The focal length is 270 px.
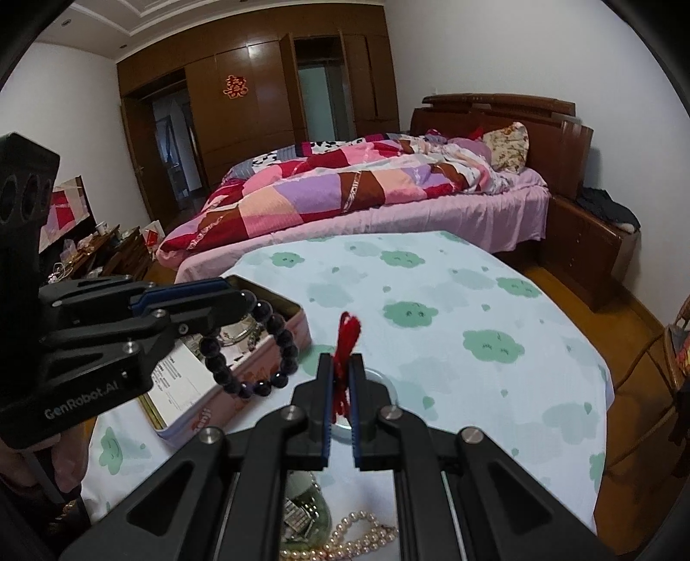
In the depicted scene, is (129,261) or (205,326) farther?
(129,261)

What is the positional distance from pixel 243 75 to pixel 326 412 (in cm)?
348.8

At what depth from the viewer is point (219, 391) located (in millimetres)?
200

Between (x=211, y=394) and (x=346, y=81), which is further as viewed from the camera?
(x=346, y=81)

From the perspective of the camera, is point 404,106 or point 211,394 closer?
point 211,394

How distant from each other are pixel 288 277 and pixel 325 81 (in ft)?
13.270

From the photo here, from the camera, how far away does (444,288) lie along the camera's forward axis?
32.5cm

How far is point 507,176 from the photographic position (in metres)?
1.112

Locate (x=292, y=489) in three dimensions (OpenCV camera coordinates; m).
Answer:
(-0.030, 0.133, 0.143)

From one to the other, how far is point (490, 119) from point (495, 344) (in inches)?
77.49

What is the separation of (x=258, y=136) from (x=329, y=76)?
1525 mm

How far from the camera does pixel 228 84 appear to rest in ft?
7.080

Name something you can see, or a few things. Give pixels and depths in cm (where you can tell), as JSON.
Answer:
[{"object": "pearl necklace", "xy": [362, 540]}, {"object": "open pink tin", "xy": [203, 414], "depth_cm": 18.9}, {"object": "pale ring", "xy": [388, 380]}, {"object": "cloud-patterned tablecloth", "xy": [475, 302], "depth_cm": 29.4}, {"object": "thin red cord", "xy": [345, 337]}]

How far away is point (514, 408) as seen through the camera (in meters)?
0.179

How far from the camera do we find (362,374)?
9.8cm

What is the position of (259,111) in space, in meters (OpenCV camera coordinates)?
(-0.915, -2.163, 2.492)

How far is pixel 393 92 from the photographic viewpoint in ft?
8.758

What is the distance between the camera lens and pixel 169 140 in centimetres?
321.0
